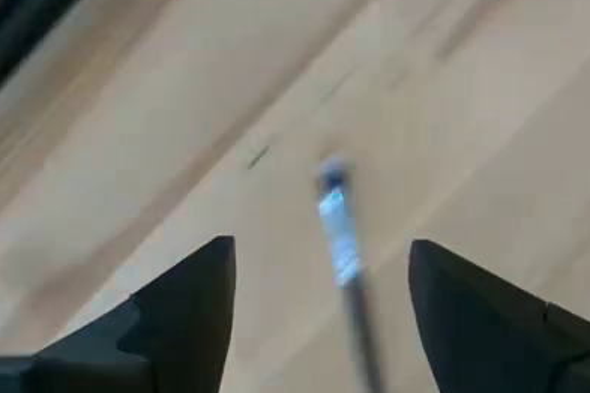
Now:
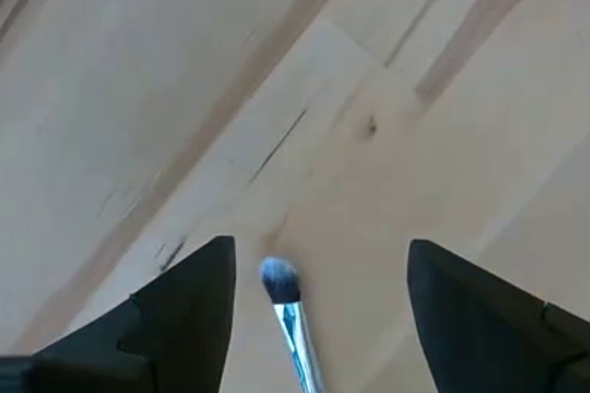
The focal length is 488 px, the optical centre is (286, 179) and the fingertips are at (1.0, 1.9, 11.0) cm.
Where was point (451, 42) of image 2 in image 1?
[462, 20]
